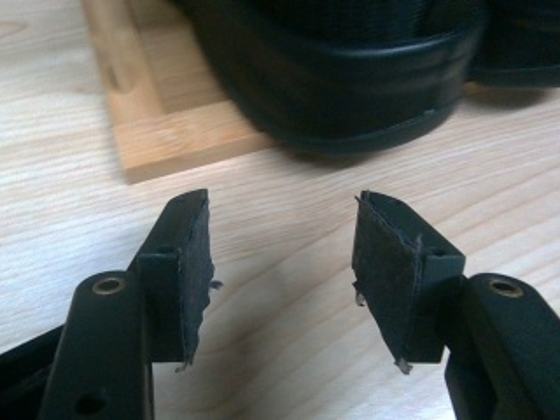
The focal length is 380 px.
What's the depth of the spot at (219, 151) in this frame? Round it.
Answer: 6 inches
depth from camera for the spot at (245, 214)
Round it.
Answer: 5 inches
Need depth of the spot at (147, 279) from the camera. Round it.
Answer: 3 inches
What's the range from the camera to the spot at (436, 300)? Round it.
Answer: 3 inches
